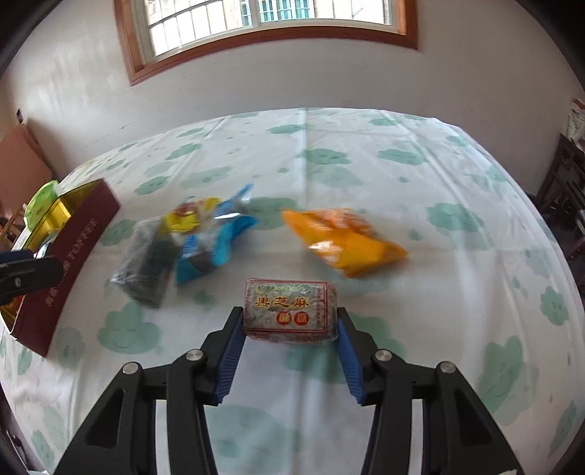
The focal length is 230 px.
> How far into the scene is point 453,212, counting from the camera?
17.5 centimeters
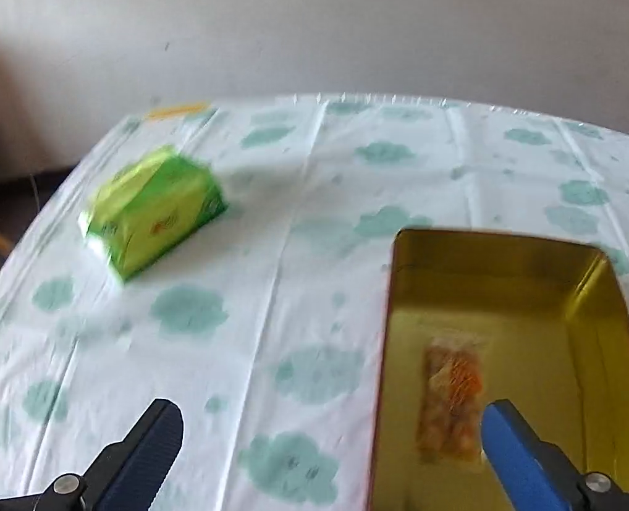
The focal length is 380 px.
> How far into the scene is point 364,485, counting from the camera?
19.9 centimeters
